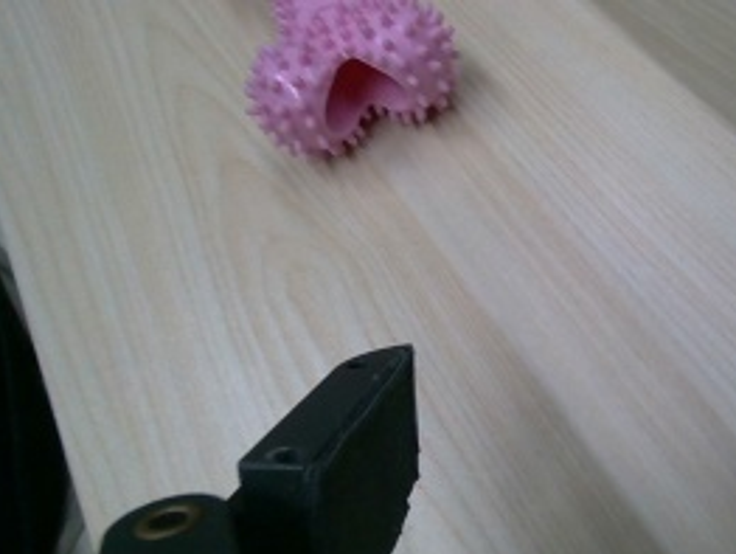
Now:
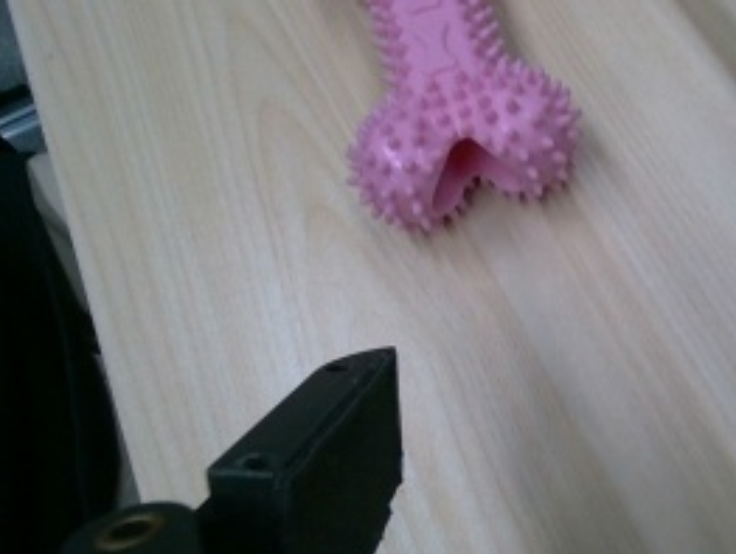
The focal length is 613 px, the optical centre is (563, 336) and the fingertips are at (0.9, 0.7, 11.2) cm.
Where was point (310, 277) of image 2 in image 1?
[224, 217]
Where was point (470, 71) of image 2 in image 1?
[349, 4]
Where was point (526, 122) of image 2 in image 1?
[400, 33]
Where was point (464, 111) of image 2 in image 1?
[346, 34]
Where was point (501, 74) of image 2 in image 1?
[377, 2]
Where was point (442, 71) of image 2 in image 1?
[326, 8]
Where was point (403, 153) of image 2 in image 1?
[291, 72]
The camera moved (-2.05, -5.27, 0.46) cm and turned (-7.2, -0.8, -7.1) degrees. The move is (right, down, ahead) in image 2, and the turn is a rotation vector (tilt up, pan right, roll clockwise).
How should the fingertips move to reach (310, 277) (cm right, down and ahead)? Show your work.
In image 1: (224, 217)
Lens distortion: small
Without the rotation = (224, 217) rotated by (7.2, 0.8, 7.1) degrees = (245, 94)
Parallax in y = 94 - 277 = -183 px
Pixels from centre = 94 - 336 = -242 px
Depth = (focal length · move down - pixels from centre · move ahead) / parallax = (613 · (-5.27) - (-242) · 0.46) / (-183) = (-3230.51 - (-111.32)) / (-183) = -3119.19 / (-183) = 17.0 cm
Right of the camera = (x - centre x) · depth / focal length = (310 - 563) · 17.0 / 613 = -7.0 cm
Down from the camera = (y - centre y) · depth / focal length = (277 - 336) · 17.0 / 613 = -1.6 cm
From the fingertips = (right, down, depth) - fingertips = (-7.0, -1.6, 17.0) - (0.9, 0.7, 11.2) = (-7.9, -2.3, 5.8) cm
Would the fingertips close on that exact spot? no
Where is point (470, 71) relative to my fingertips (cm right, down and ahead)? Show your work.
In image 1: (349, 4)
Lens distortion: small
Without the rotation = (349, 4) rotated by (7.2, 0.8, 7.1) degrees = (392, -128)
Parallax in y = -128 - 71 = -199 px
Pixels from centre = -128 - 336 = -464 px
Depth = (focal length · move down - pixels from centre · move ahead) / parallax = (613 · (-5.27) - (-464) · 0.46) / (-199) = (-3230.51 - (-213.44)) / (-199) = -3017.07 / (-199) = 15.2 cm
Right of the camera = (x - centre x) · depth / focal length = (470 - 563) · 15.2 / 613 = -2.3 cm
Down from the camera = (y - centre y) · depth / focal length = (71 - 336) · 15.2 / 613 = -6.6 cm
From the fingertips = (right, down, depth) - fingertips = (-2.3, -6.6, 15.2) - (0.9, 0.7, 11.2) = (-3.2, -7.3, 4.0) cm
Would the fingertips close on that exact spot? no
